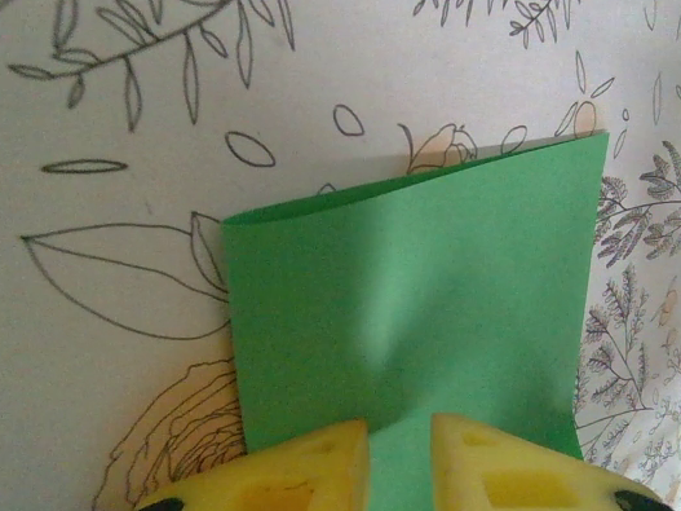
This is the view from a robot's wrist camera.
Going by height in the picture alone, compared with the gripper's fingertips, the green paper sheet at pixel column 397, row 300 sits higher.
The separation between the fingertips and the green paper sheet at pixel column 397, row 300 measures 0.028 m.
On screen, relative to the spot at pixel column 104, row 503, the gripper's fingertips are higher.
